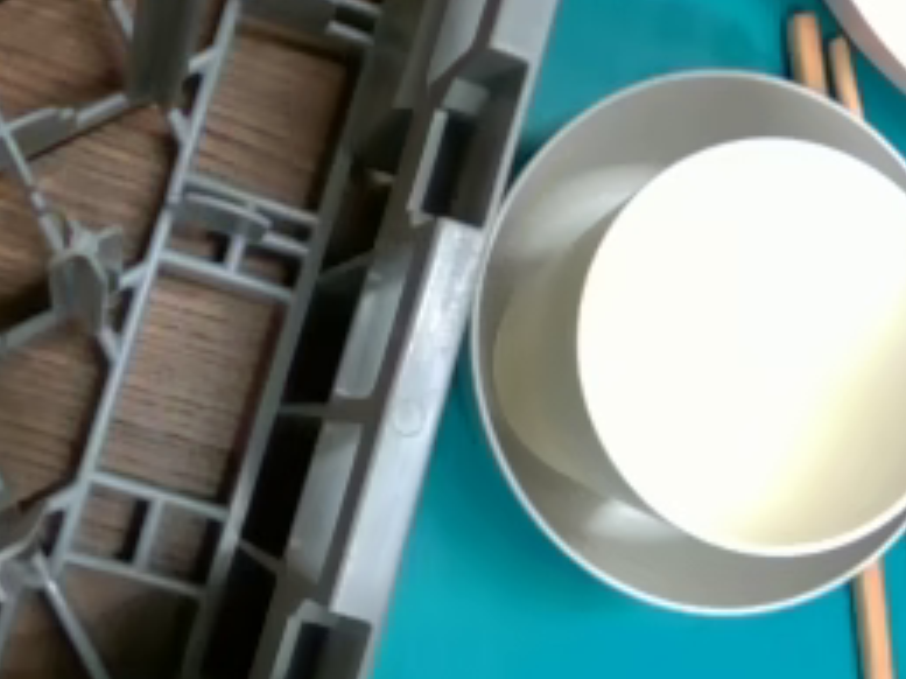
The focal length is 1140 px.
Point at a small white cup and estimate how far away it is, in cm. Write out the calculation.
Position in the image: (736, 337)
Edges: (625, 204), (876, 527)
Apparent size = sqrt((876 - 625)**2 + (527 - 204)**2) = 409 px
Physical size ~ 7.6 cm
Depth = focal length * physical size / apparent size = 1140 * 7.6 / 409 = 21.2 cm
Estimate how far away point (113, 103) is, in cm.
25.8
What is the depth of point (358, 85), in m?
0.27
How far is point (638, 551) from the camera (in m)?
0.24
